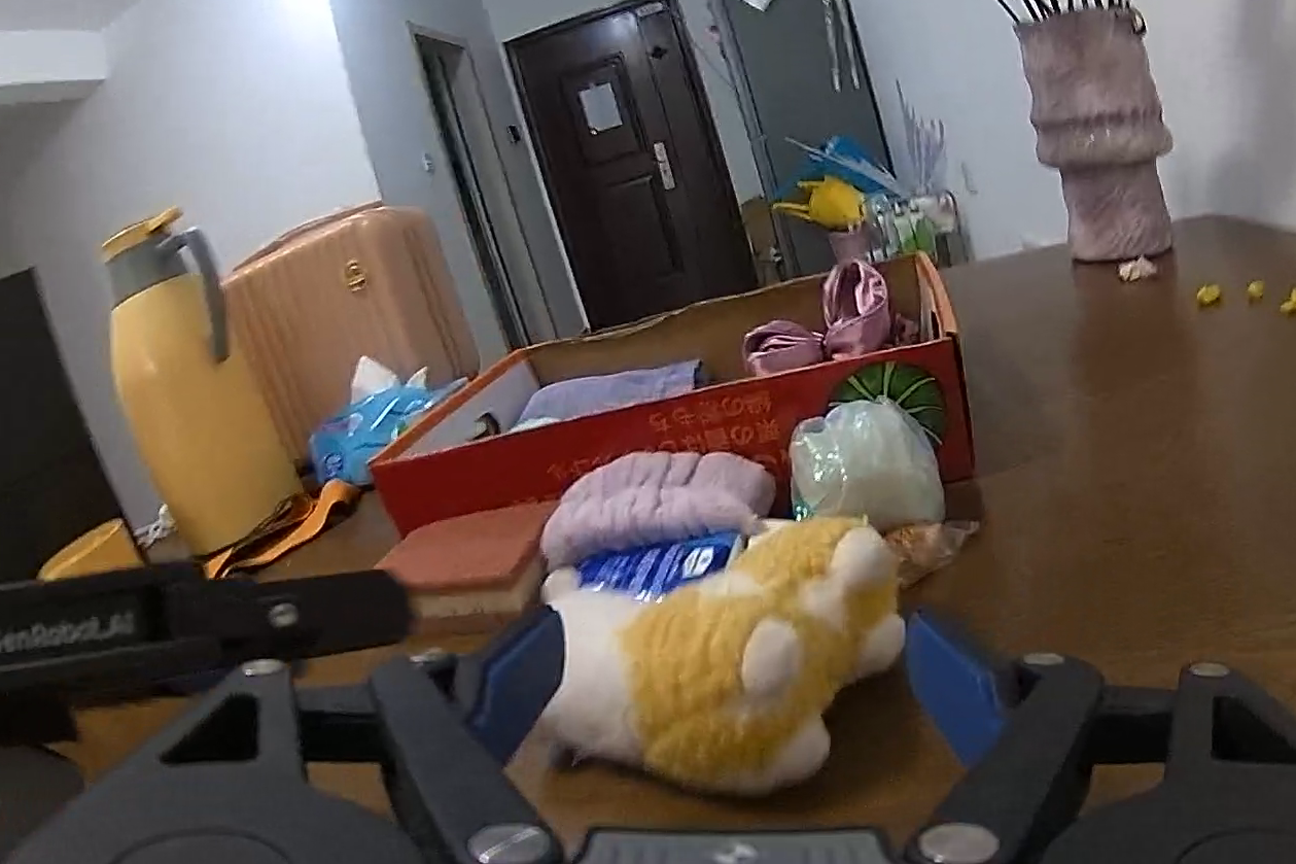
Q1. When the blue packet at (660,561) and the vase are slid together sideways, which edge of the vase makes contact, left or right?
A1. left

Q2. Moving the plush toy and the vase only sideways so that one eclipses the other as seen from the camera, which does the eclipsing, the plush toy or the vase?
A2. the plush toy

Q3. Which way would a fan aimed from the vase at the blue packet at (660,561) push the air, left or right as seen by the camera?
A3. left

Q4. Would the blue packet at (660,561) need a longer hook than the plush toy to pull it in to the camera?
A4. yes

